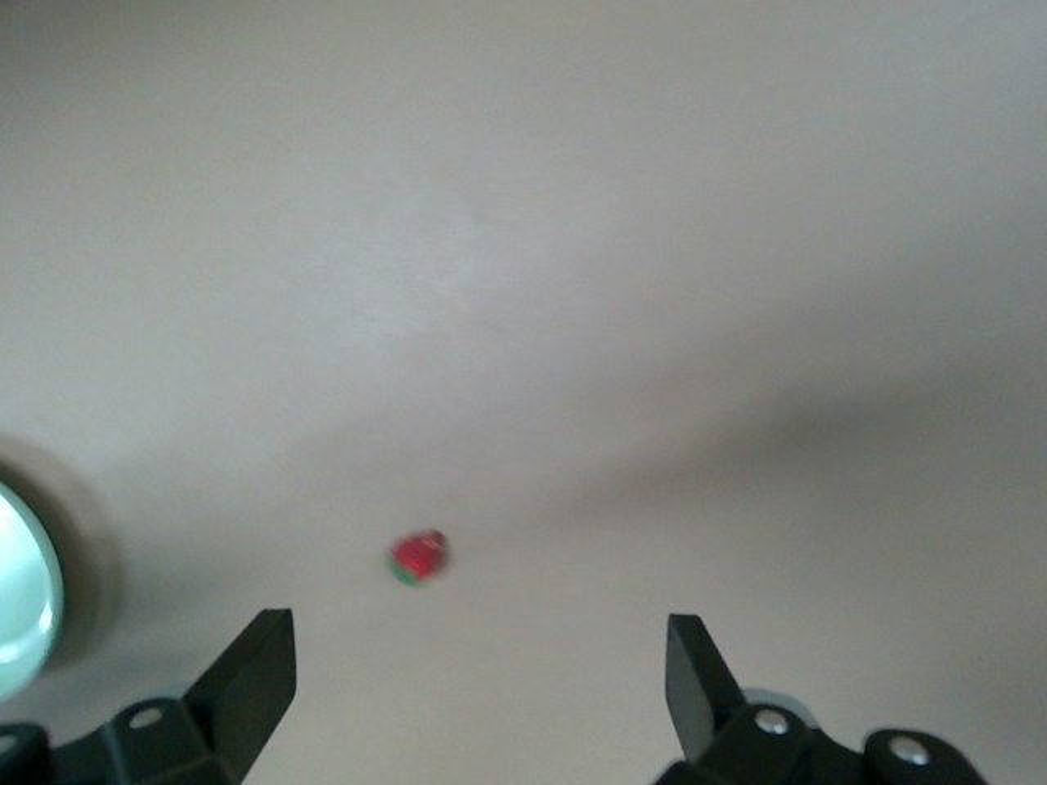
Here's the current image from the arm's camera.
- The pale mint plate at (30,573) is where the small red strawberry at (416,556) has to end up. Which way does it move, left or right?
- Left
- The small red strawberry at (416,556) wider than 9 cm? (Y/N)
- N
